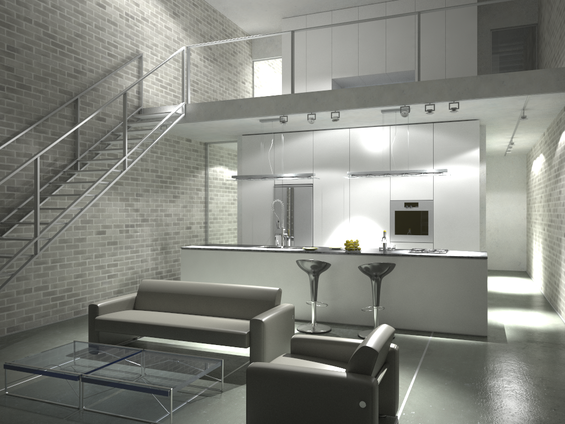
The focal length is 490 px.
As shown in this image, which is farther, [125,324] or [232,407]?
[125,324]

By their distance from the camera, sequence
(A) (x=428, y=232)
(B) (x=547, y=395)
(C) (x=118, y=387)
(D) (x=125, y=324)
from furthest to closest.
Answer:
(A) (x=428, y=232)
(D) (x=125, y=324)
(B) (x=547, y=395)
(C) (x=118, y=387)

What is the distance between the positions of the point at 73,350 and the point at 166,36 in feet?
21.3

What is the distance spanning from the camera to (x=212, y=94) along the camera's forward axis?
10.7 metres

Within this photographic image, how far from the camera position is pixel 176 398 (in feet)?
13.2

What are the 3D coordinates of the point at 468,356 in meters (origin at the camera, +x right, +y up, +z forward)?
(1.97, -1.53, 5.18)

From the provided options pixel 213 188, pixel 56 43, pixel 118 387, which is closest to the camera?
pixel 118 387

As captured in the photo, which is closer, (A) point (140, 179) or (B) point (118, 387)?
(B) point (118, 387)

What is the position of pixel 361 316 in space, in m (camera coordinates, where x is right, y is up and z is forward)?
(1.06, -1.39, 6.53)

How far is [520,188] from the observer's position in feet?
41.5

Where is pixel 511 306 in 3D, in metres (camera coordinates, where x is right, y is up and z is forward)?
(3.72, -1.53, 7.94)

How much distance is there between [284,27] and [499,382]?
30.2ft

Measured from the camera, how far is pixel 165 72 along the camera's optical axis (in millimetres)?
9072

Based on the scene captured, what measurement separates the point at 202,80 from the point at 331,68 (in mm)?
2851

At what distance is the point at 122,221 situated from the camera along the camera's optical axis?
26.2ft

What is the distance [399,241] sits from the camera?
821cm

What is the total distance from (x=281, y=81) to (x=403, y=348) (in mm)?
8425

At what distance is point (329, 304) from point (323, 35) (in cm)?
672

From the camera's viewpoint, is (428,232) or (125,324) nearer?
(125,324)

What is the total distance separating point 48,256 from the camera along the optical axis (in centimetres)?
663

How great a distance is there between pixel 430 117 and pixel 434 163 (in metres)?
0.80

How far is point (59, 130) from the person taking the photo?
6.81m

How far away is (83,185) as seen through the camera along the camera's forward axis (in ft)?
23.7
